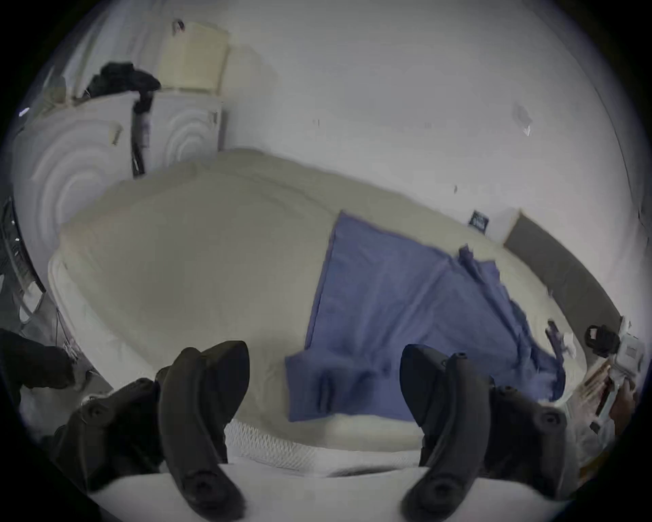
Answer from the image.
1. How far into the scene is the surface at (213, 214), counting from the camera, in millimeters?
356 mm.
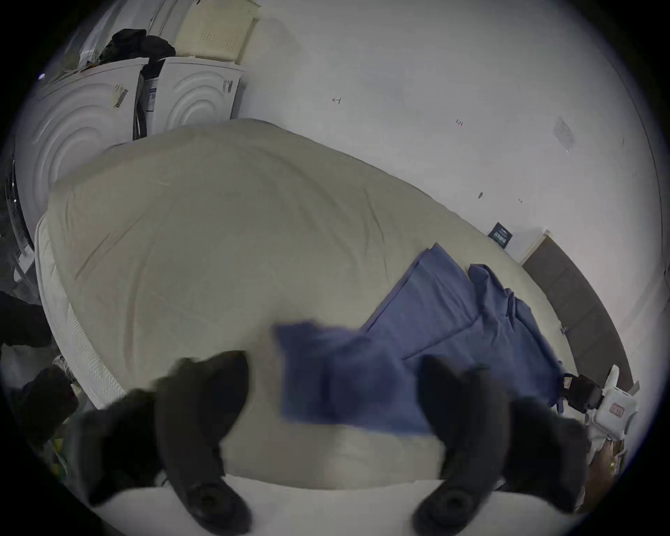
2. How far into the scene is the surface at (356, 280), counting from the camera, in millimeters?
258 mm.
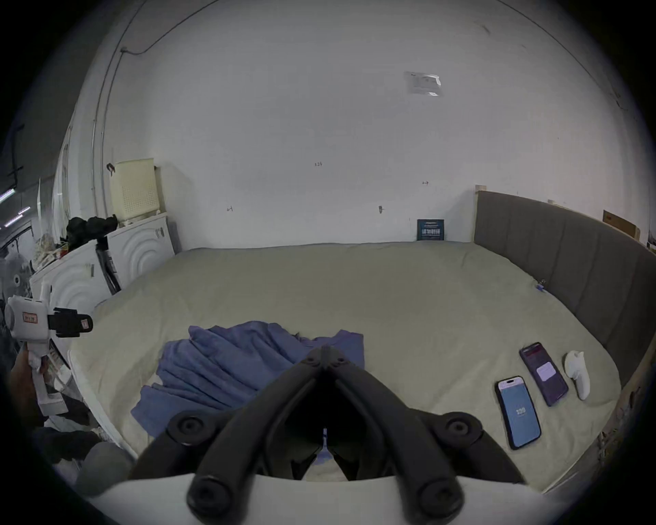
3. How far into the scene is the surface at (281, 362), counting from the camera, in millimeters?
321 mm.
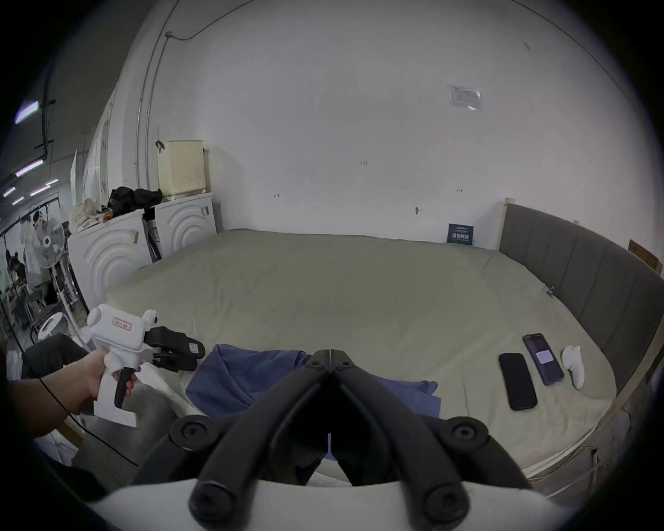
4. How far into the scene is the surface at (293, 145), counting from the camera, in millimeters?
1165 mm.
